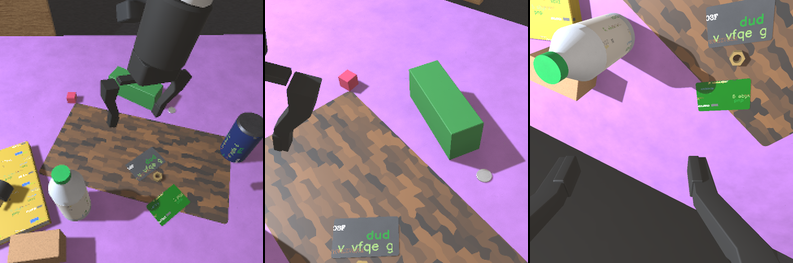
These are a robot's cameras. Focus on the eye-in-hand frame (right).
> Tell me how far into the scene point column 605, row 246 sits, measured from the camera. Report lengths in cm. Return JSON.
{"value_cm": 50.7}
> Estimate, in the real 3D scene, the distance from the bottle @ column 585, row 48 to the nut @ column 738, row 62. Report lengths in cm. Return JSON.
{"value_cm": 21.3}
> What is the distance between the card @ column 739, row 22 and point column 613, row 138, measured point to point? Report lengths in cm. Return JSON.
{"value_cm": 33.0}
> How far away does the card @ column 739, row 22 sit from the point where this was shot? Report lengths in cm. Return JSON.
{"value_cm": 29.4}
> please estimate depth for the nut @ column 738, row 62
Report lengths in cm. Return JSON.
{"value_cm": 31.6}
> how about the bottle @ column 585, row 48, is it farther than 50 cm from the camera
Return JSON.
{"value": false}
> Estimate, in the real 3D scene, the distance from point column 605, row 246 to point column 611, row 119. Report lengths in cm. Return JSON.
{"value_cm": 30.2}
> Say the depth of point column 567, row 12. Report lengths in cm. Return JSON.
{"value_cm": 32.1}
